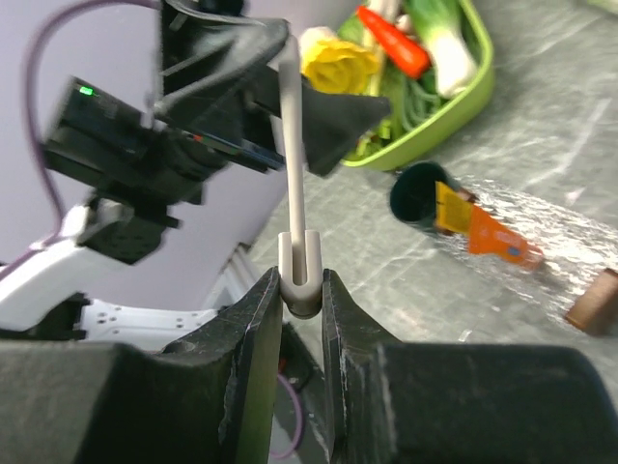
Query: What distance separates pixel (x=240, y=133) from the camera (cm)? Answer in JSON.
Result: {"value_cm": 24.9}
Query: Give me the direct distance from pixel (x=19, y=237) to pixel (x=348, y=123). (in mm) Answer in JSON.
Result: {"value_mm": 725}
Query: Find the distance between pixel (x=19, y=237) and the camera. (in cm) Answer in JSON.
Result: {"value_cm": 70.0}
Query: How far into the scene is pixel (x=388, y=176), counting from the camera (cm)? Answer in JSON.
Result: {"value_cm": 65.7}
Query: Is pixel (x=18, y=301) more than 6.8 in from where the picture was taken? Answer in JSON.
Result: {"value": true}
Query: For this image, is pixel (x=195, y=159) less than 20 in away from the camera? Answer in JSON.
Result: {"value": true}
